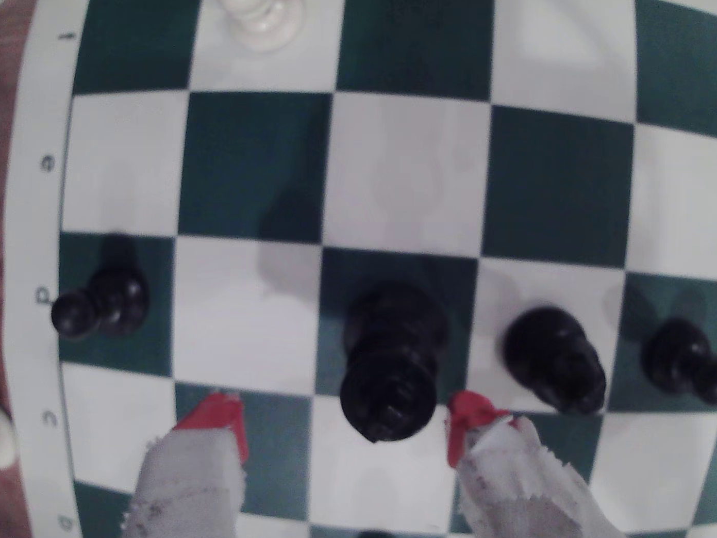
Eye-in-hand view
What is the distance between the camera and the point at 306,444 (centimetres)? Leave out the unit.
15.5
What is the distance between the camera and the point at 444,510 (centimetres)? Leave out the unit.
15.5
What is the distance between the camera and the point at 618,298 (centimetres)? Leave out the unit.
14.6
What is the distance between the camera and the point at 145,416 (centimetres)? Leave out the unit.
15.8
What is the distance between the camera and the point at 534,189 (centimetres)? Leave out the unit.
14.5
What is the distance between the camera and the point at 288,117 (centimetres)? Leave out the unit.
14.7
